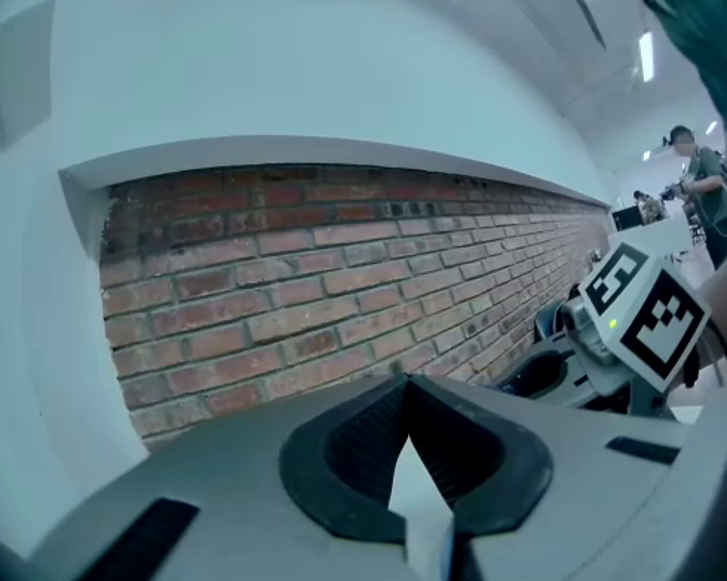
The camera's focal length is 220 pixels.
Can you tell how far point column 583, row 129 is from the camera? Round it. about 1.92 metres
How far apart, point to point, are point column 396, row 190 and point column 571, row 168? Round it. about 1.72 metres
Report the depth value at point column 518, row 104. Round it. about 0.90 metres
Point column 583, row 252 is how far from the camera? Round it. about 1.30 metres
Is the distance from the camera to point column 396, row 190 smaller than the distance from the camera to point column 321, row 224? Answer yes or no. no
depth from camera for point column 571, row 168
Round it. about 1.14 metres
Estimate how far from the lens point column 582, row 223 is. Round it. about 1.43 metres
